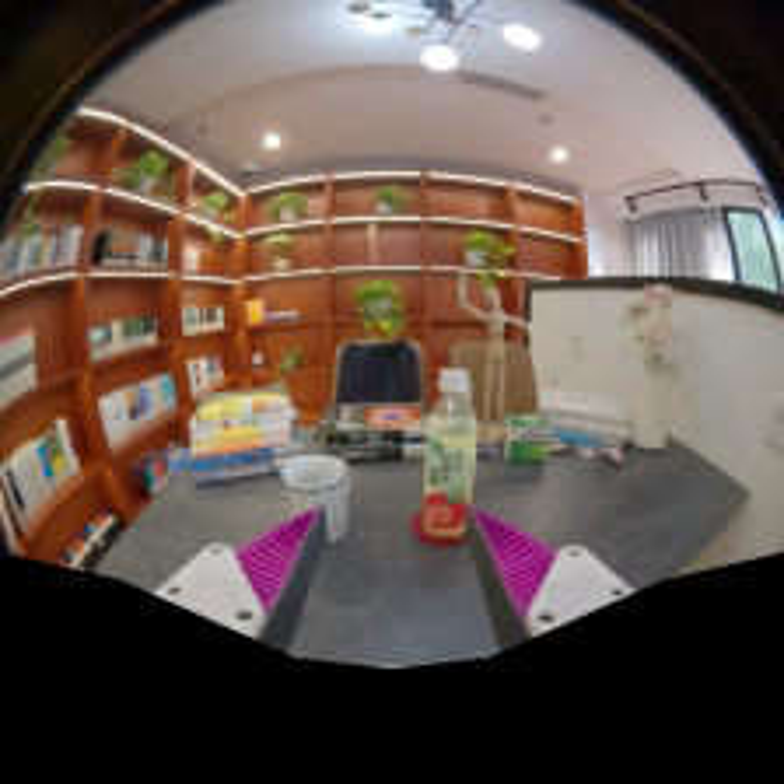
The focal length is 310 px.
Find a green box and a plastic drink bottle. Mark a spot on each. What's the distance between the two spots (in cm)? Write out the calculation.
Green box: pixel (526, 435), depth ≈ 52.1 cm
Plastic drink bottle: pixel (449, 460), depth ≈ 31.6 cm
Offset in the image plane ≈ 18.5 cm
Depth offset = 52.1 - 31.6 = 20.5 cm
Total distance = √(offset in the image plane² + depth offset²) = √(18.5² + 20.5²) = 27.6 cm
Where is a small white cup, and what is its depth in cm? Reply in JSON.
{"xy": [330, 491], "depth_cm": 33.5}
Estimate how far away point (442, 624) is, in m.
0.23
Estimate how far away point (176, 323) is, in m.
1.53
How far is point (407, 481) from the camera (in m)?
0.50
